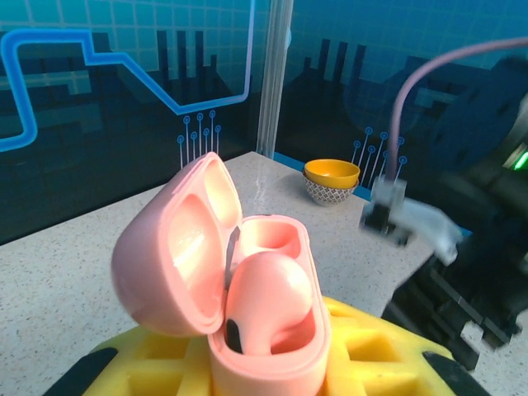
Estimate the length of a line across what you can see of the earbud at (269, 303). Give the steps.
True size ≈ 1.5 cm
Edges: (226, 303), (312, 303)
Size in pixels = 312 − 226 = 86 px
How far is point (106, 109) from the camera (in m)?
0.537
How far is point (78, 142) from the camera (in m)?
0.522
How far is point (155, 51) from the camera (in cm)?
56.8
